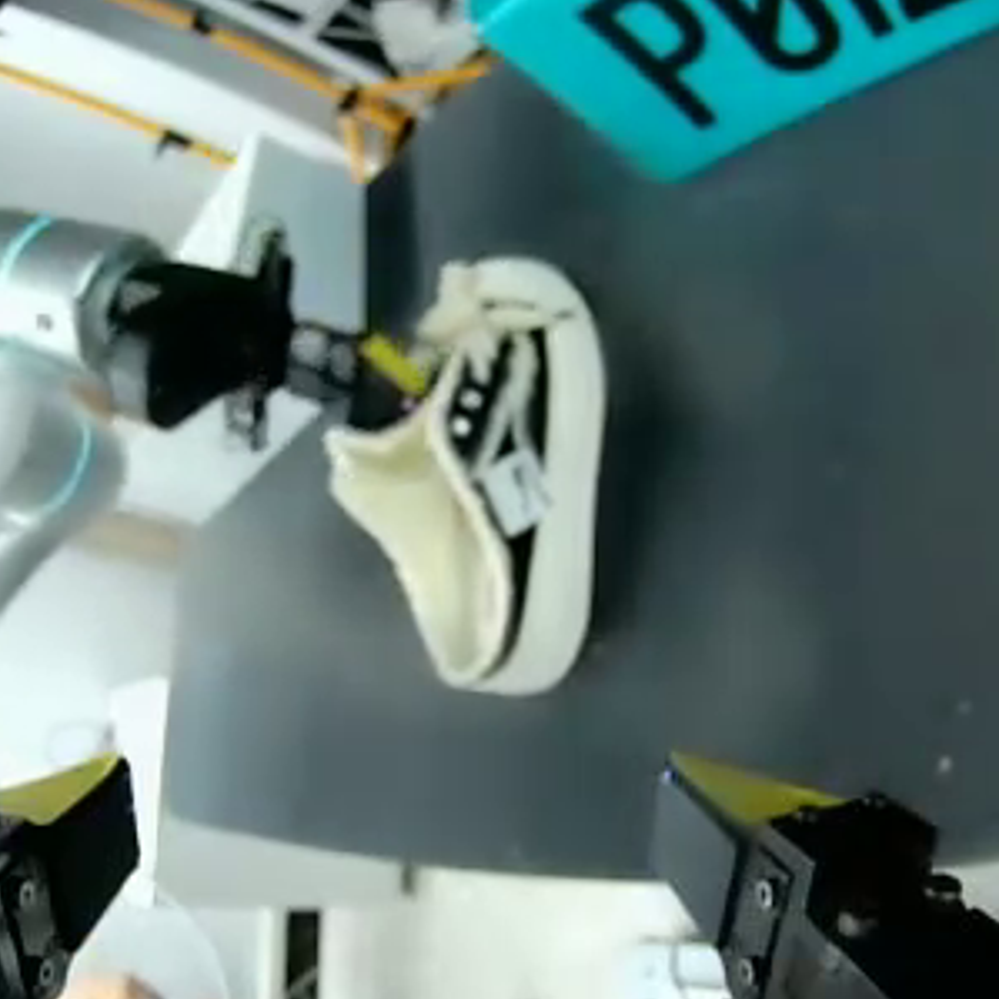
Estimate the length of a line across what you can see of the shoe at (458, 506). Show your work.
Actual size ≈ 22.4 cm
Edges: (446, 679), (476, 266)
Apparent size = √((476 - 446)² + (679 - 266)²) = 414 px
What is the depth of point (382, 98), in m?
2.235
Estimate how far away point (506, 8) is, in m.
0.268
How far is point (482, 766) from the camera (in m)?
0.380
